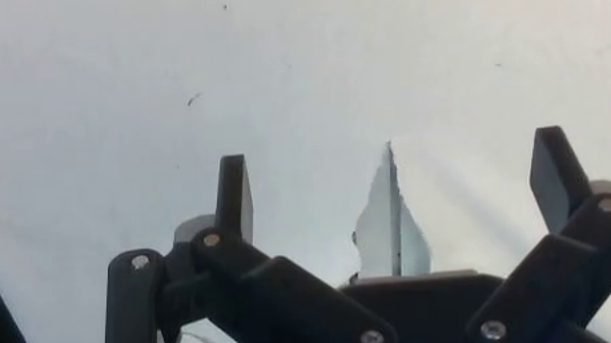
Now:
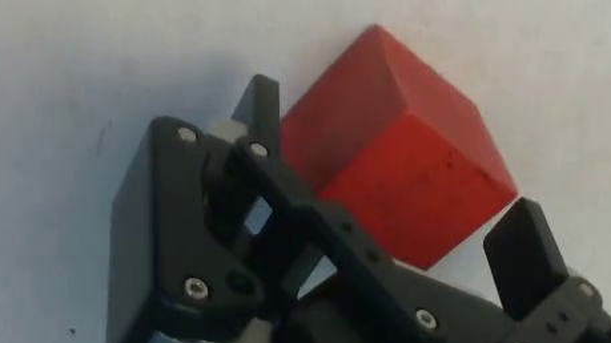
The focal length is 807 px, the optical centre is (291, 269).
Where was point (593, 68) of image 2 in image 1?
out of view
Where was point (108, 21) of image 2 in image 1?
out of view
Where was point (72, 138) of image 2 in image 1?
out of view
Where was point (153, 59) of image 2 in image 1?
out of view
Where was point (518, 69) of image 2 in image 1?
out of view
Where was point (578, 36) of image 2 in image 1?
out of view
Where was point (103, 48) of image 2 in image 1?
out of view
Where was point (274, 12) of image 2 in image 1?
out of view
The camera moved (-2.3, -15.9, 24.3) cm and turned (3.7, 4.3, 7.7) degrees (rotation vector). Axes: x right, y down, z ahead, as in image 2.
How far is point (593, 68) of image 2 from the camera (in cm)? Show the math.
Match in image 1: out of view, so can't triangulate
Depth by eye: about 26.4 cm
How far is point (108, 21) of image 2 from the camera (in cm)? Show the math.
Match in image 1: out of view, so can't triangulate
Depth by eye: about 23.4 cm
